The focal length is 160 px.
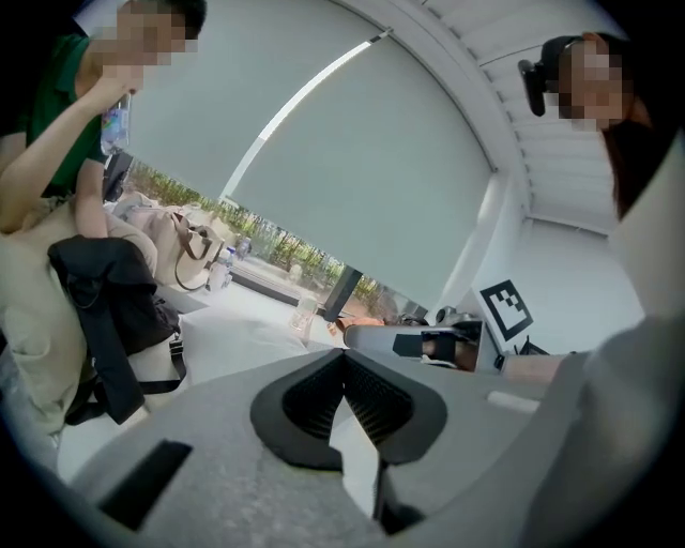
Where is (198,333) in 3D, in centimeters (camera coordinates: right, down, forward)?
(-48.3, 21.5, 41.3)

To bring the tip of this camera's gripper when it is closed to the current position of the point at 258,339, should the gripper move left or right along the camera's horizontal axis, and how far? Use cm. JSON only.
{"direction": "left", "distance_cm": 32.1}

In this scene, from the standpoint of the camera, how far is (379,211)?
0.929 metres

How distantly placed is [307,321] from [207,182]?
2.721 ft

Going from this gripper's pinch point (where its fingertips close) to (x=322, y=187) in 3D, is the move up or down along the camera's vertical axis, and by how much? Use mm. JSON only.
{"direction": "up", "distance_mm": 473}

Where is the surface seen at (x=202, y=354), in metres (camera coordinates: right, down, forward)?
(-0.458, 0.280, 0.393)

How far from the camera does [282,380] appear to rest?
0.065 meters

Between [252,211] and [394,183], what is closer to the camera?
[252,211]

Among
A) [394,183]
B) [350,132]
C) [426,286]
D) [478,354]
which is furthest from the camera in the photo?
[426,286]

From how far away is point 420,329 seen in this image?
13.3 cm

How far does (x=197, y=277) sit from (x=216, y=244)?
0.185m

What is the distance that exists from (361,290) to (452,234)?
957 mm

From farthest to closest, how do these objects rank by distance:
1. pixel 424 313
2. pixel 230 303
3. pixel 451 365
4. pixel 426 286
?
pixel 424 313
pixel 426 286
pixel 230 303
pixel 451 365

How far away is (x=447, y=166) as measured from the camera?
1.044 m

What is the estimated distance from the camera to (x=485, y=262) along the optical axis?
4.088 feet

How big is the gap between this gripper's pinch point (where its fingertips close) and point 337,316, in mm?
1020

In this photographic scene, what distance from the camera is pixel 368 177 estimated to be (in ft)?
2.774

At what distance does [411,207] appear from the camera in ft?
3.305

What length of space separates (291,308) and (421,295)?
3.417 ft

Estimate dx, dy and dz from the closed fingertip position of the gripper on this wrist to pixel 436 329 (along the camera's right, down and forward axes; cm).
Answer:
(7.6, 0.1, 2.0)

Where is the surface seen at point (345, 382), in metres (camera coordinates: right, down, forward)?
(0.002, 0.079, 0.100)

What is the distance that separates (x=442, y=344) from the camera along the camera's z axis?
131 millimetres

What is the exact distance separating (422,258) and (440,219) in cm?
35.2

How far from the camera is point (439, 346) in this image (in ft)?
0.429

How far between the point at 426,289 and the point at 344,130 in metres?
1.312

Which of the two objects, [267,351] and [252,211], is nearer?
[267,351]
